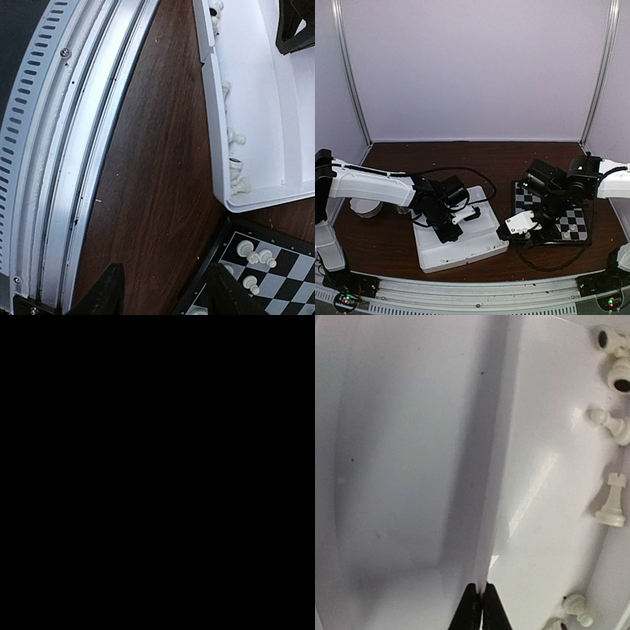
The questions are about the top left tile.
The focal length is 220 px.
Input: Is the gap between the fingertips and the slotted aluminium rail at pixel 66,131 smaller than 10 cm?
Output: No
